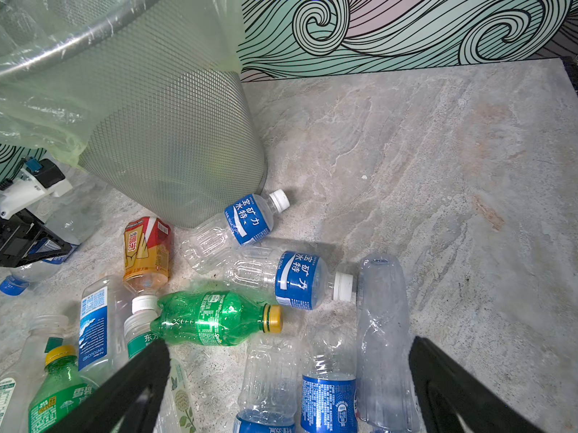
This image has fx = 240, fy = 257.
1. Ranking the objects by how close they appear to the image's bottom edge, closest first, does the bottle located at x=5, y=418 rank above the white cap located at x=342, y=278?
Yes.
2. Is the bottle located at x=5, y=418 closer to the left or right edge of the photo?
Left.
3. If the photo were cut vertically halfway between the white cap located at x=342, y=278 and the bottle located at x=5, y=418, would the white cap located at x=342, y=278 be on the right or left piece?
Right.
